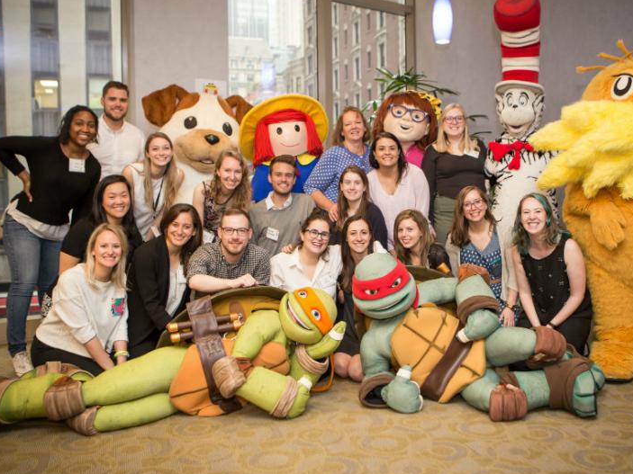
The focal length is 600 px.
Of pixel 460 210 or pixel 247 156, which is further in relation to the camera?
pixel 247 156

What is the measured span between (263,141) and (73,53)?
1.73m

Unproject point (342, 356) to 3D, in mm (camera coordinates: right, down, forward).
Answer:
(133, 598, 3001)

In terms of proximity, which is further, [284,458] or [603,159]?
[603,159]

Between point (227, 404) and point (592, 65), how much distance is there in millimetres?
3736

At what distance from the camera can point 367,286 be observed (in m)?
2.54

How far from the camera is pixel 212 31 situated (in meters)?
4.32

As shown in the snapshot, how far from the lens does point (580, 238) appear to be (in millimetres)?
2953

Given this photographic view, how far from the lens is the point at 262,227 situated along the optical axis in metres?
3.24

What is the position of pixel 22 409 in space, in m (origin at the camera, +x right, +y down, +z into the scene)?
(-1.11, 0.65, 2.34)

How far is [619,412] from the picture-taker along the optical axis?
94.6 inches

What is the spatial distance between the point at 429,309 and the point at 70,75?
3.19 m

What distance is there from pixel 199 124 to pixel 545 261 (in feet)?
7.13

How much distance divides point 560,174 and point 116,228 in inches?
82.1

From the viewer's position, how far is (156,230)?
319 centimetres

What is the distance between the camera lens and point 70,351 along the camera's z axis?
271cm

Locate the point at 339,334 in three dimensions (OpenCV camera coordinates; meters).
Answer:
(0.10, 0.41, 2.55)

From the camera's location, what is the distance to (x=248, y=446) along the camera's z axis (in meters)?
2.20

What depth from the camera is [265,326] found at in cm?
256

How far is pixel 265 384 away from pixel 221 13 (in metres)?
2.99

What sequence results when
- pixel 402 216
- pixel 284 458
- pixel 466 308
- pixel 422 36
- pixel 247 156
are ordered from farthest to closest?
1. pixel 422 36
2. pixel 247 156
3. pixel 402 216
4. pixel 466 308
5. pixel 284 458

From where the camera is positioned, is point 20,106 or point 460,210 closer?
point 460,210

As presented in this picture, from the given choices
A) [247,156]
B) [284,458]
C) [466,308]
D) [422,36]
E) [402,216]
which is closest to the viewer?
[284,458]
